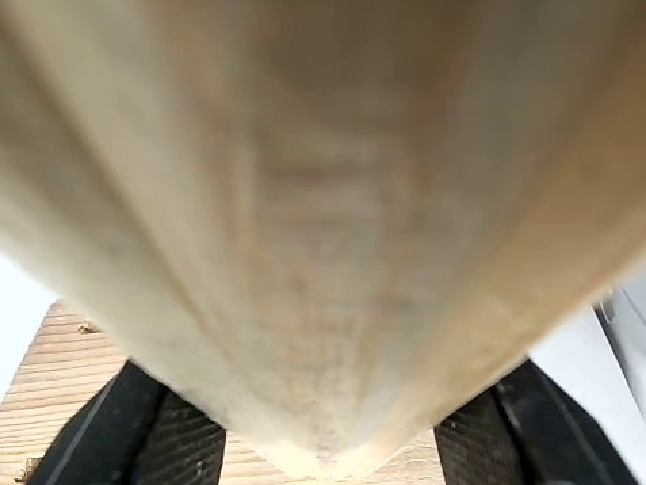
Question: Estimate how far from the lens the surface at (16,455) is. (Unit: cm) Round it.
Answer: I'd estimate 19 cm.

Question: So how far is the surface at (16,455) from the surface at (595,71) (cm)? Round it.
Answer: I get 27 cm.

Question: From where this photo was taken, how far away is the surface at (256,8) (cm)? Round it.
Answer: Its depth is about 3 cm.

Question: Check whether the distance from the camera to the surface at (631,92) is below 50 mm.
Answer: Yes

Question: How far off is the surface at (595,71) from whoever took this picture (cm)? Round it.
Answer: Its depth is about 3 cm.

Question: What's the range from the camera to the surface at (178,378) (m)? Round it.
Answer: Depth: 0.06 m.

